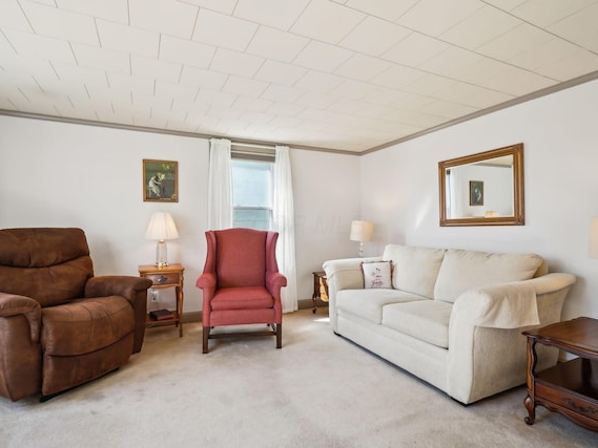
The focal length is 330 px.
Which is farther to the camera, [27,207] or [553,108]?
[27,207]

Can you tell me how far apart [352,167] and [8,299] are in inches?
166

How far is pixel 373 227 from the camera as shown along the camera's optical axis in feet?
15.3

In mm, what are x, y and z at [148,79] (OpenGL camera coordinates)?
(-1169, 1128, -2529)

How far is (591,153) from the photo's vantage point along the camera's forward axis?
247 centimetres

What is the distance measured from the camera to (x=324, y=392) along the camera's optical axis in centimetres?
229

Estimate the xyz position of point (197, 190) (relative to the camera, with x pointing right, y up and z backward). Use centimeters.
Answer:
(-128, 42, -407)

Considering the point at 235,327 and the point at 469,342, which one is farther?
the point at 235,327

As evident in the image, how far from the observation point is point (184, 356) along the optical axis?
116 inches

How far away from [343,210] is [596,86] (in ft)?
10.0

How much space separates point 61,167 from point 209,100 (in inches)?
72.6

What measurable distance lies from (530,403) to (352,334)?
5.01ft

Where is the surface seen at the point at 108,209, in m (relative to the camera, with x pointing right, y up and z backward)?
(-2.13, 0.16, -3.64)

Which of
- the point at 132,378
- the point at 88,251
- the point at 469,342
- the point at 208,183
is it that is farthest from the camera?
the point at 208,183

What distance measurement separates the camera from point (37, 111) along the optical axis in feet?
10.7

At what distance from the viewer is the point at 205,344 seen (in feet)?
9.86

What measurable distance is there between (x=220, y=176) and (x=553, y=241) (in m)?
3.48

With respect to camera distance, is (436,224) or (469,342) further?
(436,224)

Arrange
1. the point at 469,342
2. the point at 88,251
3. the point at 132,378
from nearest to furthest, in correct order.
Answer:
the point at 469,342
the point at 132,378
the point at 88,251

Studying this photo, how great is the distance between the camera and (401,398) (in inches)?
87.2

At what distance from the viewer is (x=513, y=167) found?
2962 millimetres

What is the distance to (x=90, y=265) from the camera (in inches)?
125

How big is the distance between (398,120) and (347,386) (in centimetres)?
267
